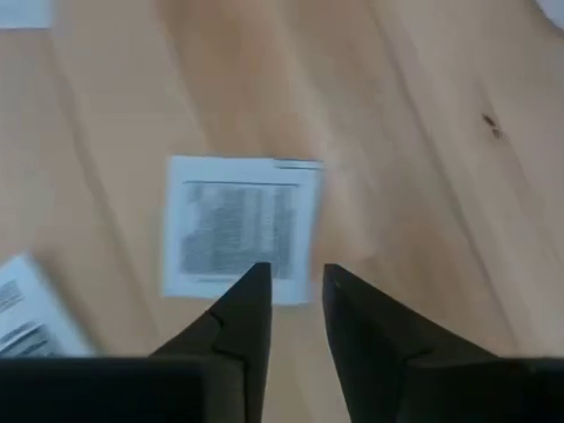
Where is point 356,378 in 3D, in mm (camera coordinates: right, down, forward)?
(15, 35, 80)

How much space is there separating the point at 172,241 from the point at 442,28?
0.131 meters

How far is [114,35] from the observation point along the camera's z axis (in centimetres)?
14.6

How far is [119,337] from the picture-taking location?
0.466 ft

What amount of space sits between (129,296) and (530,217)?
0.504ft

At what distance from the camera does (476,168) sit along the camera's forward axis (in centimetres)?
14.6

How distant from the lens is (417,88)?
146 millimetres

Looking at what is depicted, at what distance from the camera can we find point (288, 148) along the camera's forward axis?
0.145m

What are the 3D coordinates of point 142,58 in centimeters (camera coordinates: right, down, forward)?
(-5.5, -6.0, 14.6)

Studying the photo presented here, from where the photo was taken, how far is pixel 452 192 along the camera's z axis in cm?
14.5

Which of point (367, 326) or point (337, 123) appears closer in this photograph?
point (367, 326)

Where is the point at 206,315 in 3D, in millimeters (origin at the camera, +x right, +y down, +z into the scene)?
(-15, 20, 72)

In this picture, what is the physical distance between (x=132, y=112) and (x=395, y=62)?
103mm

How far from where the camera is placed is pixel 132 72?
14.6 cm

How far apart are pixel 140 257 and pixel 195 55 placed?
0.266 feet

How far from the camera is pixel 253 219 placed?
0.472 ft

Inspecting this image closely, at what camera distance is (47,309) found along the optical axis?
140 millimetres

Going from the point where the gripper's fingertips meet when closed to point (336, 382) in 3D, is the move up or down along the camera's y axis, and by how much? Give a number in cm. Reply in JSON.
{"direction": "down", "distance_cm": 4.5}

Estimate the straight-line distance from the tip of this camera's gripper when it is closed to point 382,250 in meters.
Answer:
0.047

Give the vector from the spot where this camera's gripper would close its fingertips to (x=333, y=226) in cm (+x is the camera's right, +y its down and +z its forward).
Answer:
(1.3, -1.3, 3.5)

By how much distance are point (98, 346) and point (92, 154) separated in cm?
7.4

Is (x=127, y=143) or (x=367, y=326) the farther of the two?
(x=127, y=143)

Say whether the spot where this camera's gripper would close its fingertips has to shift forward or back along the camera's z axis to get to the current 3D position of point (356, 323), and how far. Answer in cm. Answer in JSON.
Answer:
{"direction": "back", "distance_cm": 3.1}

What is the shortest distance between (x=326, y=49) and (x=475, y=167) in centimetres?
7.2
